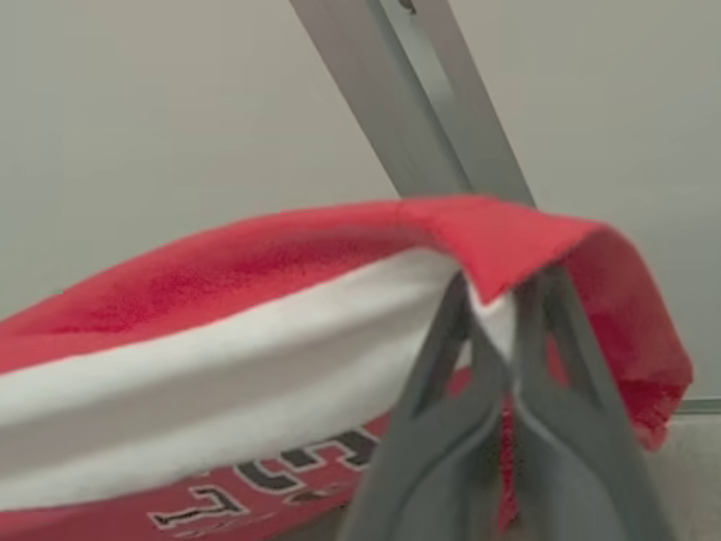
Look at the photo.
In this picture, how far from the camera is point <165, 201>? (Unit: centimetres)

53.0 centimeters

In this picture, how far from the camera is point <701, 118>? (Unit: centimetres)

36.1 centimeters

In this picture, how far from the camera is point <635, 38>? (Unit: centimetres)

34.6 centimeters

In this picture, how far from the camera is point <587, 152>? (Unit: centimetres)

39.9 centimeters

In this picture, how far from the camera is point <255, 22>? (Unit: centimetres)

41.4 centimeters

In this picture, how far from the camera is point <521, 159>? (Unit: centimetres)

41.9 centimeters

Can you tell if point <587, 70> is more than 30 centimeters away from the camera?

yes

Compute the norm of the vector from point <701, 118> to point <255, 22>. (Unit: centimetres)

21.8 centimeters

